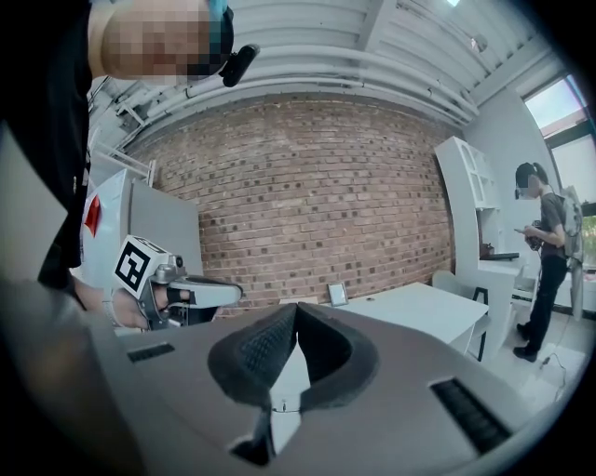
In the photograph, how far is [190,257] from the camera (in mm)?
706

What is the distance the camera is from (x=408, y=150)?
967 mm

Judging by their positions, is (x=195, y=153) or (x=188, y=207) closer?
(x=188, y=207)

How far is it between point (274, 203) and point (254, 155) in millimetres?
397

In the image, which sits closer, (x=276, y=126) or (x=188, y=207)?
(x=188, y=207)

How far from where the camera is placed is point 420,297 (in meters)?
0.679

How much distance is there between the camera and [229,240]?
0.894 meters

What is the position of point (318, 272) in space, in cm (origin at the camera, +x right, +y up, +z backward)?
(14.1, -24.0, -90.6)

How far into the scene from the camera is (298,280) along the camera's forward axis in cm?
90.1

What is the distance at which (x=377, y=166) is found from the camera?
946 millimetres

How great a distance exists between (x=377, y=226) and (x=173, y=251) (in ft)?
4.124

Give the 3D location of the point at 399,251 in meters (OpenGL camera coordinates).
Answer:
(0.767, -0.114, -0.929)

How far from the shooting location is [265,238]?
90.3cm

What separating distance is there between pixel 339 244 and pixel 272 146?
855 mm

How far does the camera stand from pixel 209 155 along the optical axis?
90.4 centimetres

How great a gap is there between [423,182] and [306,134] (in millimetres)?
1087

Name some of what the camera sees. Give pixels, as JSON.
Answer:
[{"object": "person", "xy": [545, 264]}]
